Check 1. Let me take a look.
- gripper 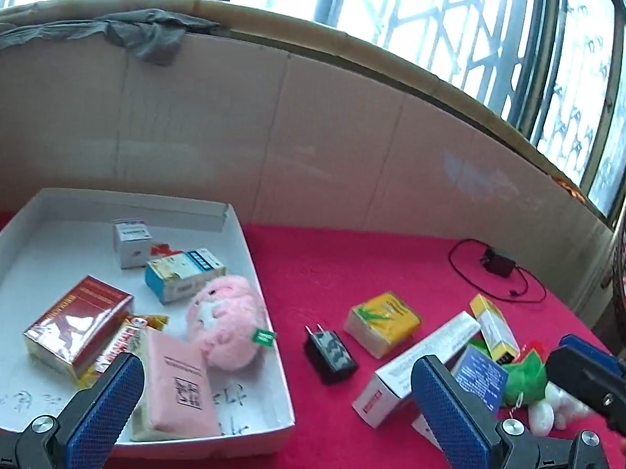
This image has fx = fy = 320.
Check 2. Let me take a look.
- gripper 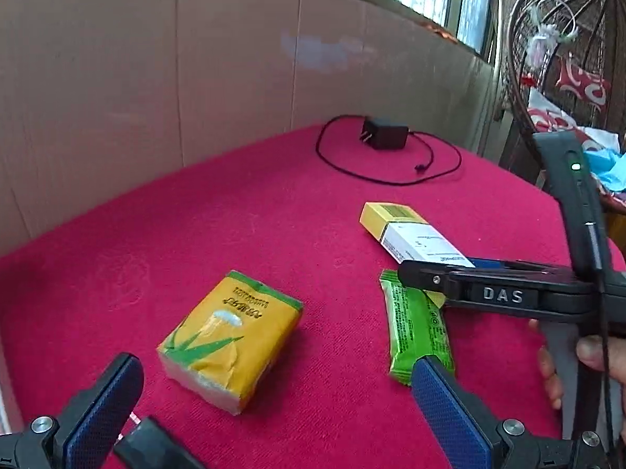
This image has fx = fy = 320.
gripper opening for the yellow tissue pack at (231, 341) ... 2 in
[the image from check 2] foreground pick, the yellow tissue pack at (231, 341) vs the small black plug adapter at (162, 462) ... the small black plug adapter
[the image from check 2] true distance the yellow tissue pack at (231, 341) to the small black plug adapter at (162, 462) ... 3 in
